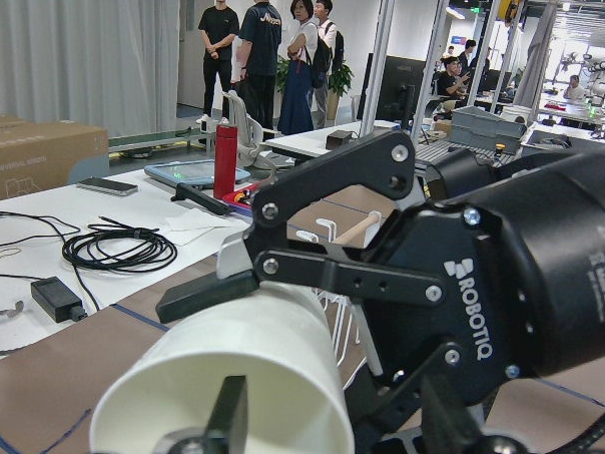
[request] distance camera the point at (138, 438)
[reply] Its depth is about 15.7 centimeters.
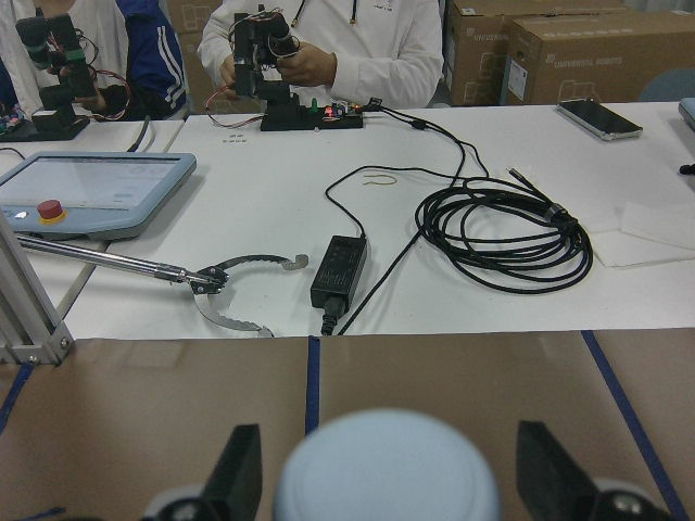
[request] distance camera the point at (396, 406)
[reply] Its depth is about 39.0 centimeters.
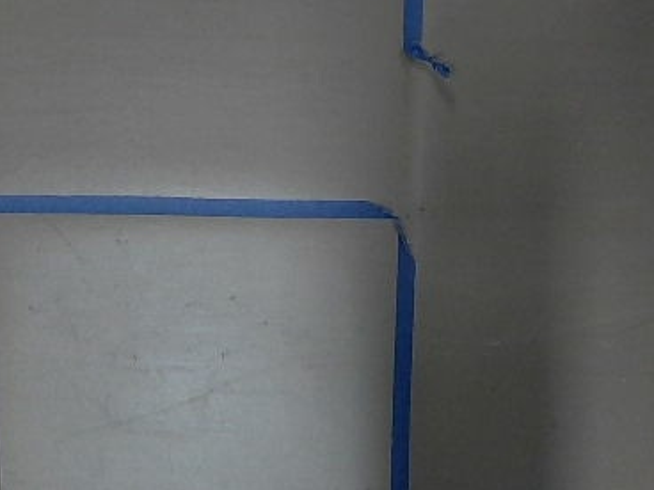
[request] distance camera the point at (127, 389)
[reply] Its depth is about 47.2 centimeters.
